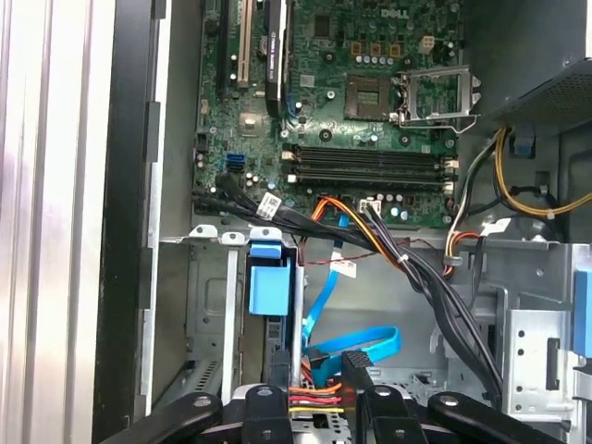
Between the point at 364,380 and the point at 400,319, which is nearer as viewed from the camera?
the point at 364,380

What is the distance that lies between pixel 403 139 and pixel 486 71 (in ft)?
0.28

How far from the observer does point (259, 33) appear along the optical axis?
34.1cm

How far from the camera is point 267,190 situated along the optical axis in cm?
34.0

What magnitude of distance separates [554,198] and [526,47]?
0.533 ft

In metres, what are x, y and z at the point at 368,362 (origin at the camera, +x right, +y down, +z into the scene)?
(0.030, 0.055, 0.147)

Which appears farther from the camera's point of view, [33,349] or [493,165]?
[33,349]

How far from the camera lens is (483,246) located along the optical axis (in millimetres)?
279

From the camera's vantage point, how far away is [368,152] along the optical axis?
33.7 cm

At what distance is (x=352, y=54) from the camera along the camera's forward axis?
345mm

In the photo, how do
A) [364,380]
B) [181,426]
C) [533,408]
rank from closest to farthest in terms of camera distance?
[181,426] < [364,380] < [533,408]

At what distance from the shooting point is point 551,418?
197 mm

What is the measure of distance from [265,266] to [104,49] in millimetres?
308

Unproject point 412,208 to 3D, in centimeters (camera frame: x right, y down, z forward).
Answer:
(11.1, -1.7, 34.3)

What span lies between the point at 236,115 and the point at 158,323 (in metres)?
0.20

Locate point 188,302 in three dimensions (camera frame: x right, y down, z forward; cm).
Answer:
(-10.1, 7.2, 35.1)

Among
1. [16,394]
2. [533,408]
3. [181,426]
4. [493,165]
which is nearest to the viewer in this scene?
[181,426]

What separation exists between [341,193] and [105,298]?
0.706 ft

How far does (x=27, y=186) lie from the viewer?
35.7cm

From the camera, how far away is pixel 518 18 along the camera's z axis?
27.0 cm

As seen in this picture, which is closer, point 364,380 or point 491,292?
point 364,380

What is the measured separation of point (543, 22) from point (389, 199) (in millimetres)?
164

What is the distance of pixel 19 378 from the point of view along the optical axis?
1.159ft
